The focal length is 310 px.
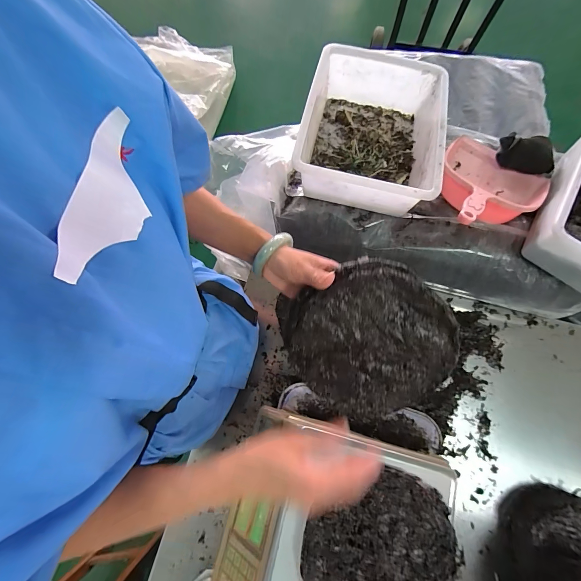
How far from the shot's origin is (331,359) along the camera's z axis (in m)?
0.402

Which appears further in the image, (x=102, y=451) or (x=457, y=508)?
(x=457, y=508)

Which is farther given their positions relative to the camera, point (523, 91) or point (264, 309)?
point (523, 91)

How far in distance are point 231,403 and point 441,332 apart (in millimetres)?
412

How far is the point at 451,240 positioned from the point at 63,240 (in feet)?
2.197

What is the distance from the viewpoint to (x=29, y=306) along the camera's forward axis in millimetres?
185

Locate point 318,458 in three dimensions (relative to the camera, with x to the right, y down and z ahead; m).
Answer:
(0.028, 0.165, 0.304)

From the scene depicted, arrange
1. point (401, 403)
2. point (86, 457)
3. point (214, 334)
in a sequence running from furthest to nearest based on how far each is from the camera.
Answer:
point (214, 334) > point (401, 403) > point (86, 457)

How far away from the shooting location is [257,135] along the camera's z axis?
1190 mm

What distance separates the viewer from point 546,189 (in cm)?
65.7

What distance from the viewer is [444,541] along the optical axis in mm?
399

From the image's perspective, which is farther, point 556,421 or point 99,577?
point 99,577

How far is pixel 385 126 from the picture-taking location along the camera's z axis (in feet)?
2.426

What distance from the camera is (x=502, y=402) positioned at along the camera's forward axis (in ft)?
2.333

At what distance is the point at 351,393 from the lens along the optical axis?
41.6cm

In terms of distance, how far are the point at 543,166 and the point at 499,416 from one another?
559 millimetres

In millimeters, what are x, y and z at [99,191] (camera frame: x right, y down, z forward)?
(-134, -69, 217)

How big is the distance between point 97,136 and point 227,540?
1.909 feet

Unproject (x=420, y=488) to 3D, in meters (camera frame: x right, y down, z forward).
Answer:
(0.174, 0.266, 0.416)

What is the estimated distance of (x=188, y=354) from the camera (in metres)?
0.312

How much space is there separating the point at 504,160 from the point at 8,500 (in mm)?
935

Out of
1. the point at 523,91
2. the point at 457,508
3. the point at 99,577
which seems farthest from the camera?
the point at 523,91

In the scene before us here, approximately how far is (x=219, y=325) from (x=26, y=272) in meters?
0.320
